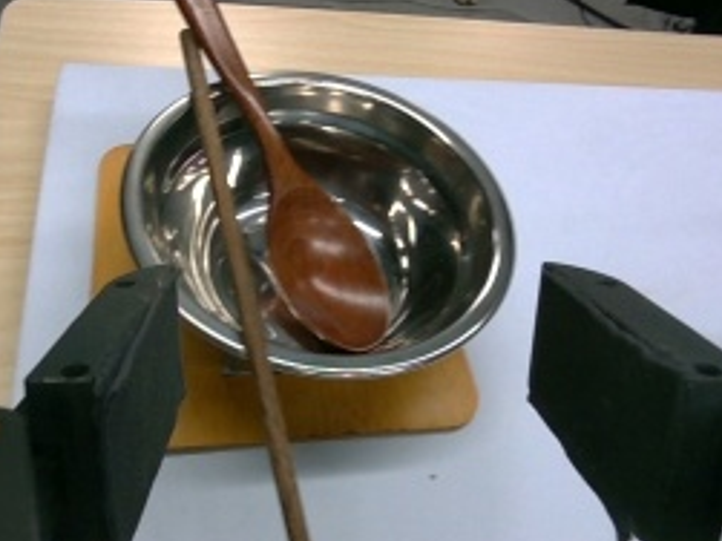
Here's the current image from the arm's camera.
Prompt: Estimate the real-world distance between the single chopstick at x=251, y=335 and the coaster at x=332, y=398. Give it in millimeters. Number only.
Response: 61

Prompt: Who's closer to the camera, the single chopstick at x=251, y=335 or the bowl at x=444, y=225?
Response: single chopstick

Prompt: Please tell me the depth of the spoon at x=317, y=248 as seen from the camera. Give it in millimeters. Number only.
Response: 232

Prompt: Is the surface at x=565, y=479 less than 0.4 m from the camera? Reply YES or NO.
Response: YES

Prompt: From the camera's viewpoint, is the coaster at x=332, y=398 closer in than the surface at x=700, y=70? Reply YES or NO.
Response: YES

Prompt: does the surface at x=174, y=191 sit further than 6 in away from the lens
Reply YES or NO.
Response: YES

